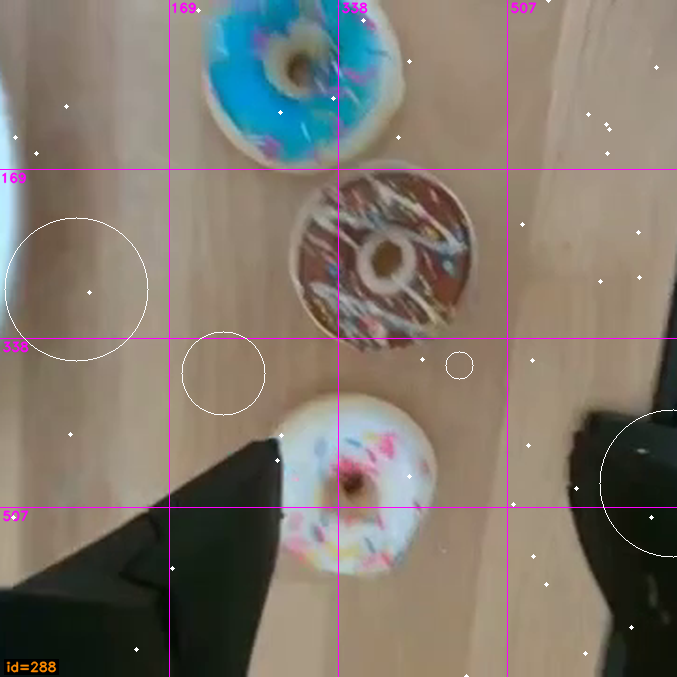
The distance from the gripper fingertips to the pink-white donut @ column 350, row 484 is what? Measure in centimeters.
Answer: 6.7
